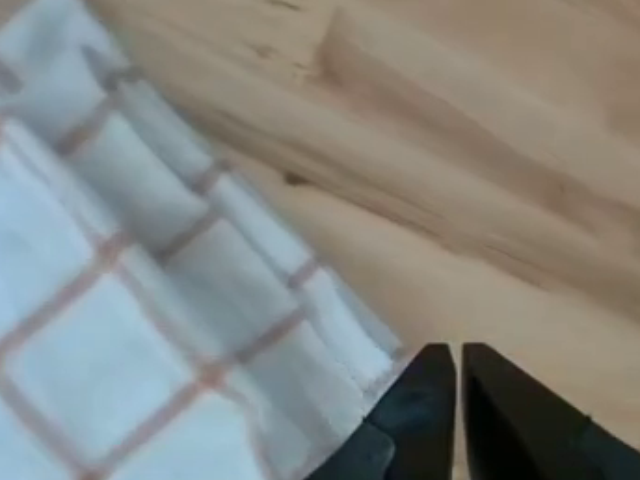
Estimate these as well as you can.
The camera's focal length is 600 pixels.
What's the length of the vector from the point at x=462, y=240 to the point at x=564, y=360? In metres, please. Looks like 0.08 m.
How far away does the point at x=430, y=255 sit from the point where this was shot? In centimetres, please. Its depth is about 27 cm.
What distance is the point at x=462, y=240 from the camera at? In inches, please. That's 11 in.
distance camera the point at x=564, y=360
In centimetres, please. That's 28 cm.
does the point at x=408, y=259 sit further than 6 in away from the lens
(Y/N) Y
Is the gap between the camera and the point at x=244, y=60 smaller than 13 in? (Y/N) Y
